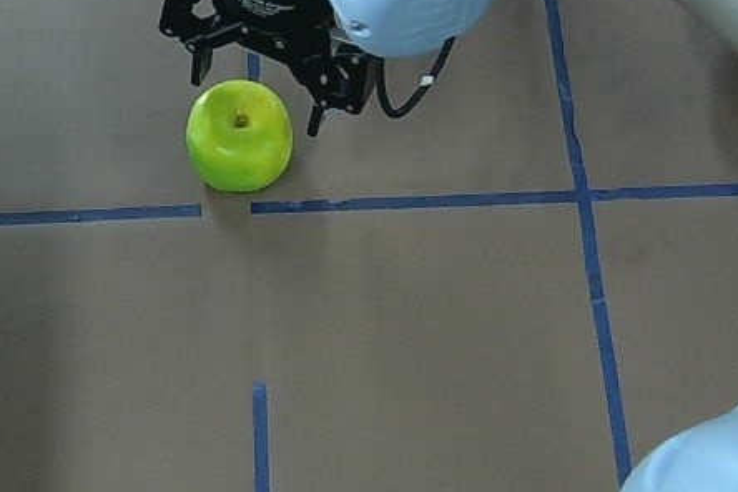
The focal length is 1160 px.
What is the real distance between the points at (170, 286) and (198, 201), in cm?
7.3
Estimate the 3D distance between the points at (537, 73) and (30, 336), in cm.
44.4
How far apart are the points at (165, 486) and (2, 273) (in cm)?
20.5
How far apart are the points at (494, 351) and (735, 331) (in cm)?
17.1
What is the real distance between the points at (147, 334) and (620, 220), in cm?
36.2
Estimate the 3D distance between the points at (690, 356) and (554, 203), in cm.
14.5
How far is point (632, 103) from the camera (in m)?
0.905
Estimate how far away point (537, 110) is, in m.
0.906
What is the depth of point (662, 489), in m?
0.259
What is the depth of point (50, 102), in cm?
93.8
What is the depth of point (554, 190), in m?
0.877
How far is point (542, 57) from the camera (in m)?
0.927
